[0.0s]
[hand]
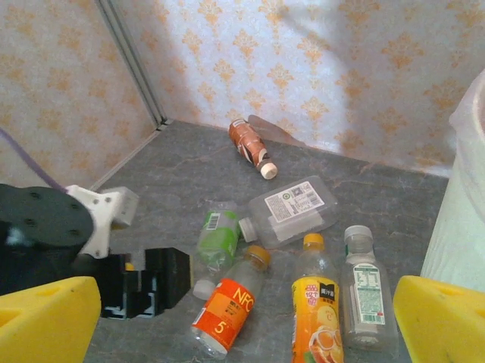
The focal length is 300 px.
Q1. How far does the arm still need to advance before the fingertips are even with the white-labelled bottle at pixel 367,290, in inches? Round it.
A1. 8 inches.

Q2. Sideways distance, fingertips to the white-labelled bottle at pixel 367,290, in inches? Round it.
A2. 6 inches right.

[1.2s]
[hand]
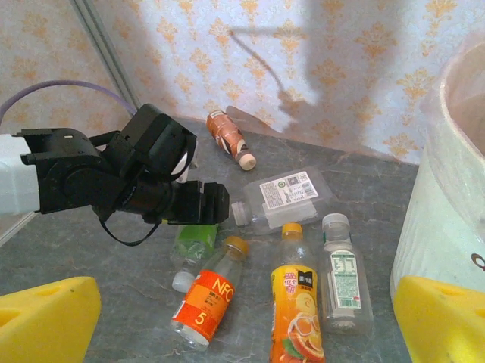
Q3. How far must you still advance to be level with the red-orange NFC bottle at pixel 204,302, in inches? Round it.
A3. 8 inches.

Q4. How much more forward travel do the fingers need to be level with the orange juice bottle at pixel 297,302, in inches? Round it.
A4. 7 inches.

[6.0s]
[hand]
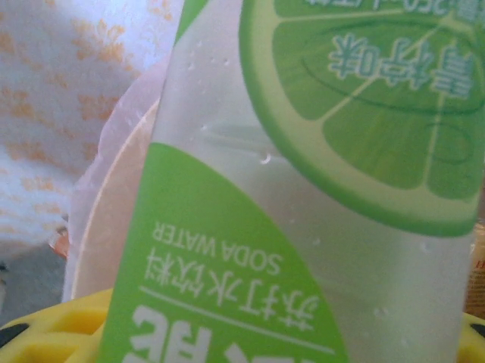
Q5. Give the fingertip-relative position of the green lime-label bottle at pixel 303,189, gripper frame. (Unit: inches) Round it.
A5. 0 inches right, 2 inches up and 1 inch back.

